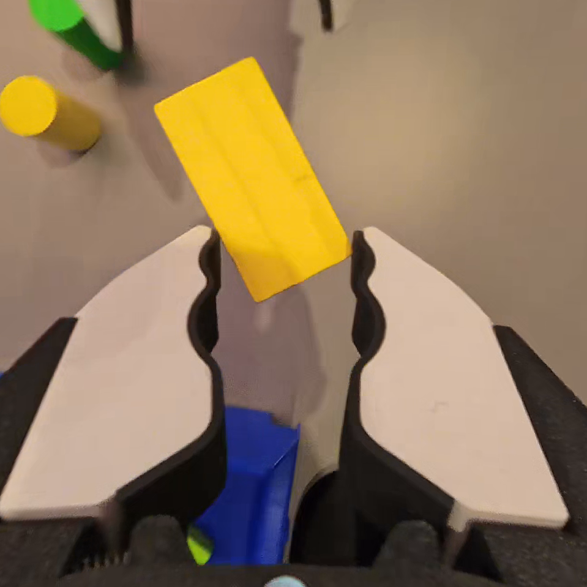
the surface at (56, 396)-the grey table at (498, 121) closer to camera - the surface at (56, 396)
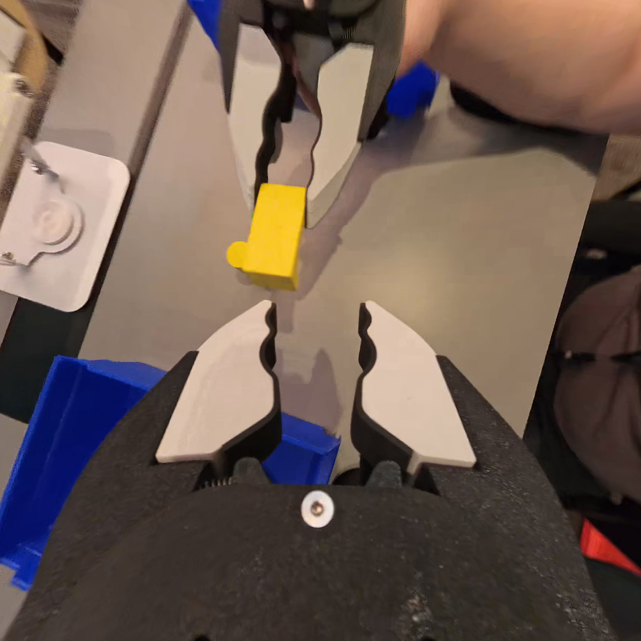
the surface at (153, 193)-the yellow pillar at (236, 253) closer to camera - the yellow pillar at (236, 253)
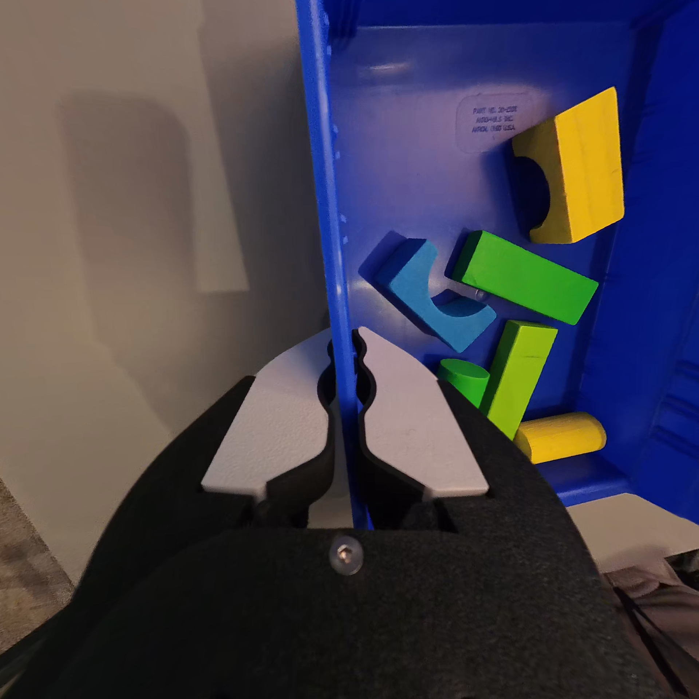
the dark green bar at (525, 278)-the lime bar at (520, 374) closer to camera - the dark green bar
